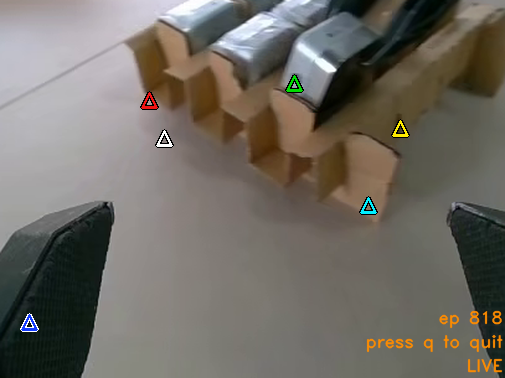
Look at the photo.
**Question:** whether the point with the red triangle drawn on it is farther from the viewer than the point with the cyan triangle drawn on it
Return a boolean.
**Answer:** True

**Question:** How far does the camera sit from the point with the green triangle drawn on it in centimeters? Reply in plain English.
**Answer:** 23.3 centimeters.

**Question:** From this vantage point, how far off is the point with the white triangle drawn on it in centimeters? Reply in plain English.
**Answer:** Looks like 27.9 centimeters.

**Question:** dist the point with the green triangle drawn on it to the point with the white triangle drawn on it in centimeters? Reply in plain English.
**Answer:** Estimated: 8.7 centimeters.

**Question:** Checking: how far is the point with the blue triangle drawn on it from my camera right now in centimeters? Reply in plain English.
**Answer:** Looks like 6.3 centimeters.

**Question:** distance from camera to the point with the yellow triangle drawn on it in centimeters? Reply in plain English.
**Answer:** It's about 26.8 centimeters away.

